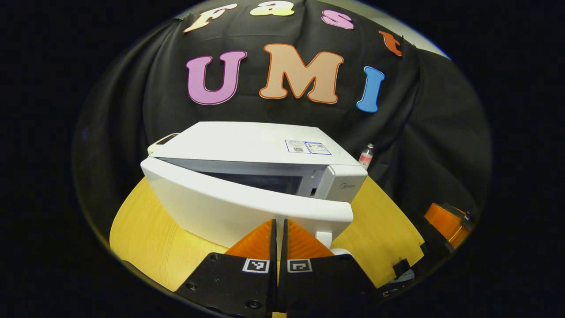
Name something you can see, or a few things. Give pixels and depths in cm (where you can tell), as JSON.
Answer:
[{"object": "table", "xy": [150, 234]}, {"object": "microwave oven", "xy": [247, 145], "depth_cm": 24.6}]

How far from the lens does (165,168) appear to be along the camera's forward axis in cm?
14.9

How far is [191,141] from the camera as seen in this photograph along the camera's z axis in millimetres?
238

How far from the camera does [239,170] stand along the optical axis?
20.8 cm

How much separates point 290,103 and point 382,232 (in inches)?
26.92

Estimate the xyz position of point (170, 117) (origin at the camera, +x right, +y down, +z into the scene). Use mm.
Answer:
(-581, -261, 531)

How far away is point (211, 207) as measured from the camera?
0.149 metres

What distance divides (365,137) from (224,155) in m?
0.716

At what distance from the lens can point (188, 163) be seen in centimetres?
19.0

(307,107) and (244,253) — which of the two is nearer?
(244,253)

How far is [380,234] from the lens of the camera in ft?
1.057

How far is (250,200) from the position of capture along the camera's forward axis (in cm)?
13.7

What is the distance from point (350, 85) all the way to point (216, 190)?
71.8 centimetres

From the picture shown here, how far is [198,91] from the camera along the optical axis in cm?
49.8

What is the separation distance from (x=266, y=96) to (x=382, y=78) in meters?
0.607

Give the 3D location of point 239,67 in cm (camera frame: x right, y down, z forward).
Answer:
(-18.4, -45.6, 45.6)

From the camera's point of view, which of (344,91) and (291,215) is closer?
(291,215)

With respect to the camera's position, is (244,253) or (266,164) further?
(266,164)
